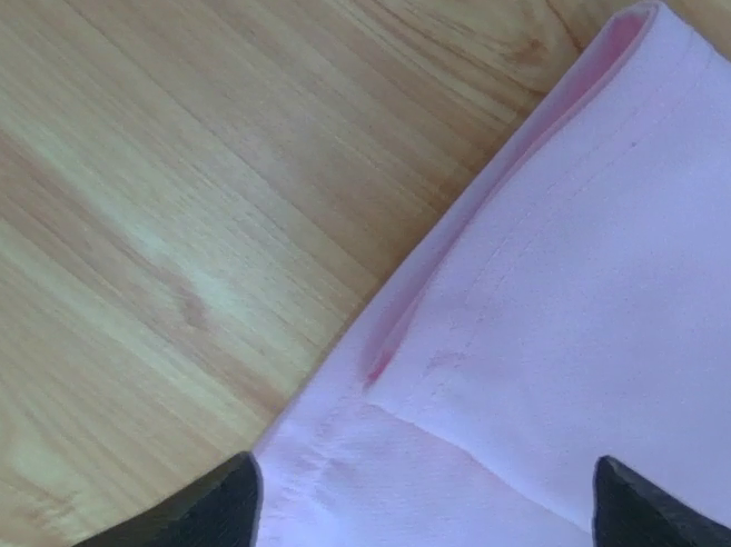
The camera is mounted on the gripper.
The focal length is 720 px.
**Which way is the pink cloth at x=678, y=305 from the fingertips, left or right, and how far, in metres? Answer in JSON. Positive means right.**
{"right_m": 0.072}

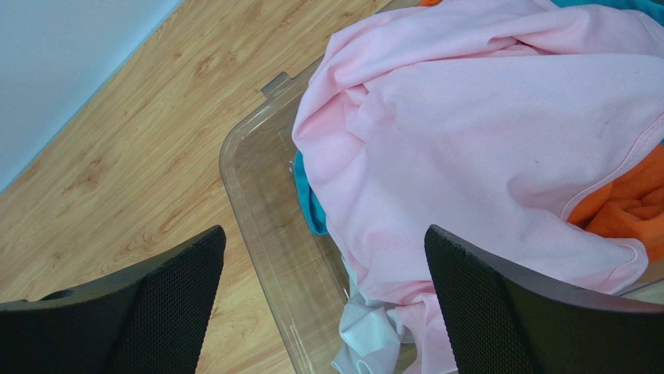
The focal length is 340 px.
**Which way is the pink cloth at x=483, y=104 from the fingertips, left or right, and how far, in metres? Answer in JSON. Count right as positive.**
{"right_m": 0.102}

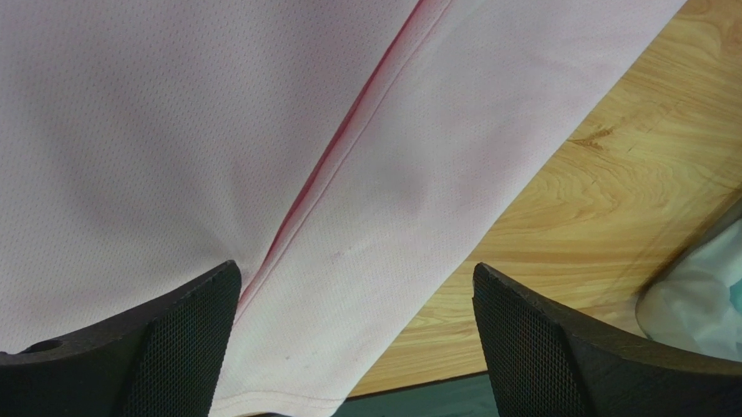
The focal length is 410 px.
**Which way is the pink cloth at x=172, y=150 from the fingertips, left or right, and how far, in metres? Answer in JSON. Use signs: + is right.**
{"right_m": -0.055}

